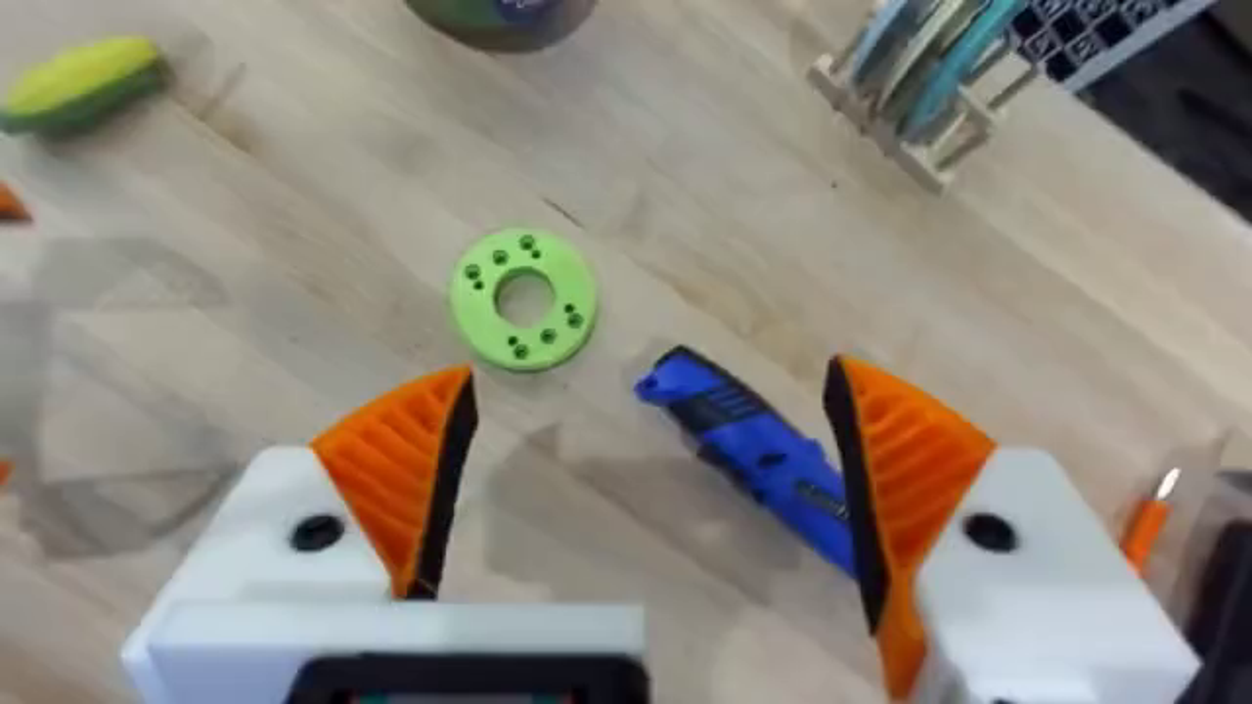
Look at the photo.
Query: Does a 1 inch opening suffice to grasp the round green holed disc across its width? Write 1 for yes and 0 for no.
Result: 0
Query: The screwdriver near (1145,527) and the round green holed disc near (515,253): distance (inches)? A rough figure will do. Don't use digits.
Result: eighteen inches
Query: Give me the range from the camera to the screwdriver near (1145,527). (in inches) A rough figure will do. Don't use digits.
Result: nineteen inches
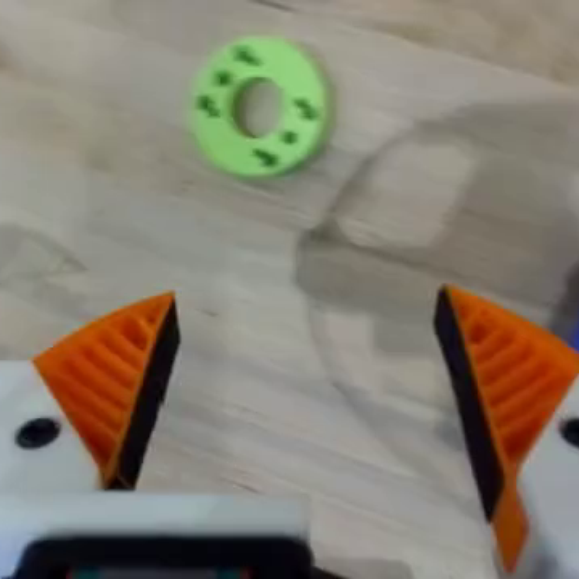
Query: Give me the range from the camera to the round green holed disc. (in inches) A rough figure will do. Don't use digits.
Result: fifteen inches
